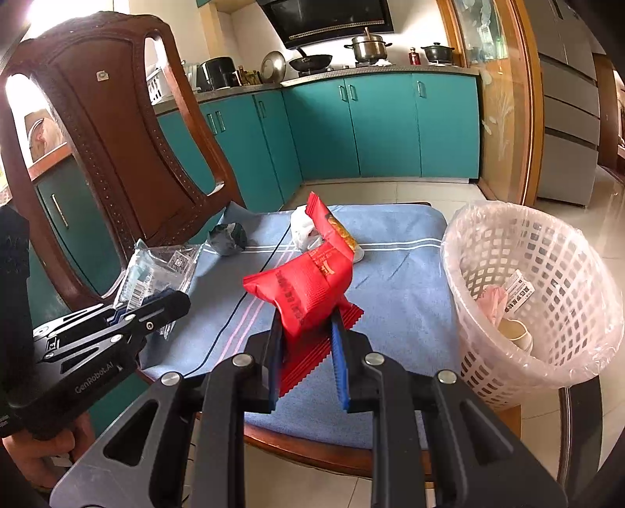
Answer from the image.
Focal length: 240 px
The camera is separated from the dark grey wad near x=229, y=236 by 39 cm.
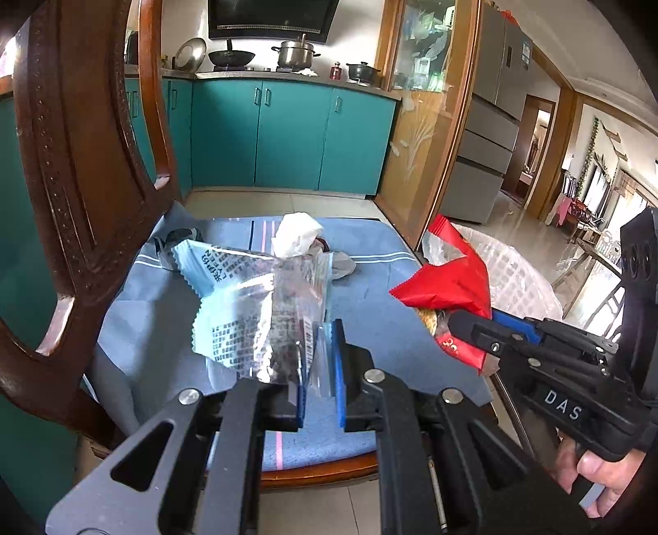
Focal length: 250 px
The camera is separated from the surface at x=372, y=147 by 150 cm.
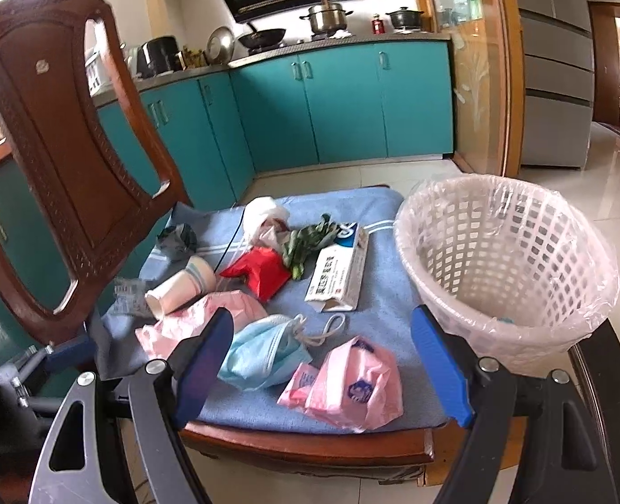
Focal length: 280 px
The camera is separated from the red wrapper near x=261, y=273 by 31 cm.
